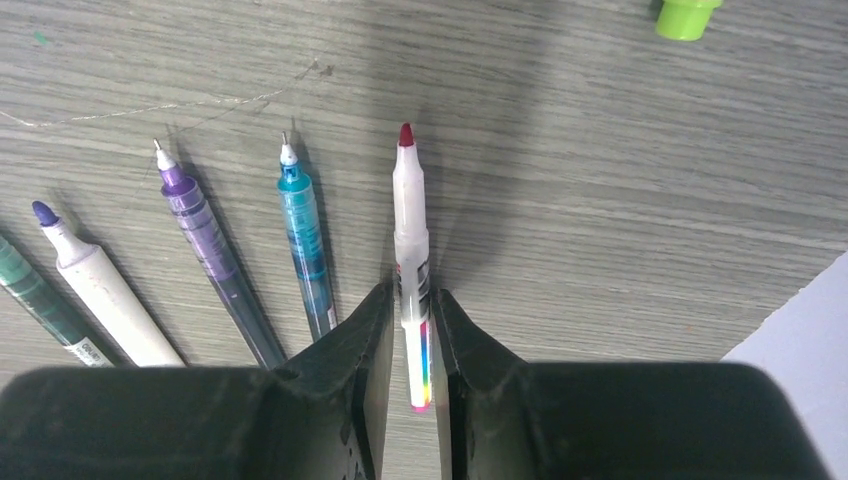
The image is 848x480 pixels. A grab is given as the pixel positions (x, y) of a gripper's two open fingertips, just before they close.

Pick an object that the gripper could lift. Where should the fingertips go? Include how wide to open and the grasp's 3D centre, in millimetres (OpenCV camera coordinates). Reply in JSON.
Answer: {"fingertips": [[259, 236], [361, 239]], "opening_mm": 31, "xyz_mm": [-33, -2, 131]}

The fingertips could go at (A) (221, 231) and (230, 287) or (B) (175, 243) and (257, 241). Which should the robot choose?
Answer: B

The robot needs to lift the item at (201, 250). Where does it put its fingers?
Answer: [[183, 267], [273, 265]]

